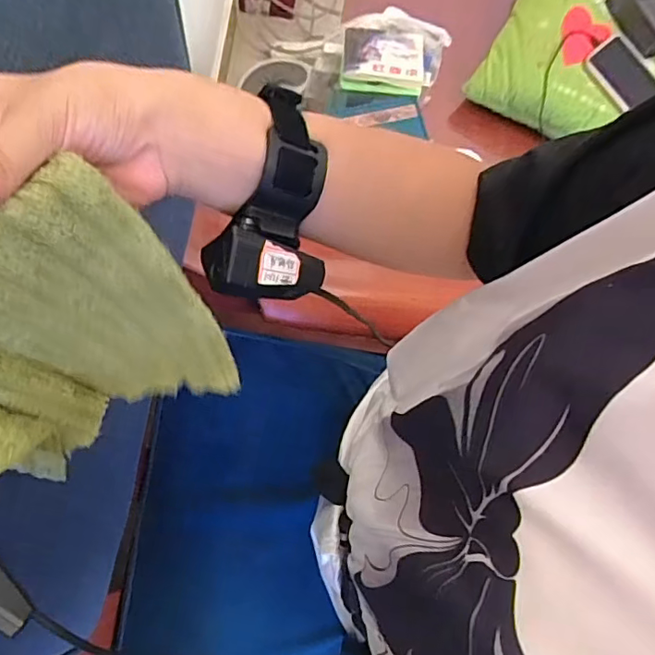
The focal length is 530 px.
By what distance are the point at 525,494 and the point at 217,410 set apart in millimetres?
734

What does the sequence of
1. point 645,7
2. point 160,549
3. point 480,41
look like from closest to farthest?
1. point 160,549
2. point 645,7
3. point 480,41

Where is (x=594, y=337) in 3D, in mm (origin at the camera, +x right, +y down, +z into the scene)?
(111, 8, 236)

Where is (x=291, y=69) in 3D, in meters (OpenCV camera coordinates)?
(-0.119, -0.714, 1.719)

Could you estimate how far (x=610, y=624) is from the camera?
0.565 feet

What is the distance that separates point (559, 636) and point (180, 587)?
0.775 m

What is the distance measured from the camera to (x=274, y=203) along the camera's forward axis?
306 mm

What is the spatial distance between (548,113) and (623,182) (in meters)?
0.881

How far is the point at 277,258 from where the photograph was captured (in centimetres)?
30.9

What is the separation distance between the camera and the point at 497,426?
25.7cm

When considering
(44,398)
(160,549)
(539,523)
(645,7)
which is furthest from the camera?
(645,7)

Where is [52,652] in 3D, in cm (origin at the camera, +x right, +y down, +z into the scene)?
(-26.5, 31.3, 43.8)

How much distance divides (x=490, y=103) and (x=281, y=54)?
0.861 metres

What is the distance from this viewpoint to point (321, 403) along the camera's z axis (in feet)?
3.096

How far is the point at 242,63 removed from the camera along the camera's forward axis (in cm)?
175.5

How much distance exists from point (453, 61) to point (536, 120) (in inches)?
13.14

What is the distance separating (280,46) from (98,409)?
1659 millimetres

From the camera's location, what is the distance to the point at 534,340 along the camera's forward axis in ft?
0.878

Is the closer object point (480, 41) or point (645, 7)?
point (645, 7)

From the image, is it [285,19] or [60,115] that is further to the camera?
[285,19]

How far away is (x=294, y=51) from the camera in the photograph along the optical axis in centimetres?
173.5

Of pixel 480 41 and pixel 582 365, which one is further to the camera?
pixel 480 41

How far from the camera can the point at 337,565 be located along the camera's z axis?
435mm
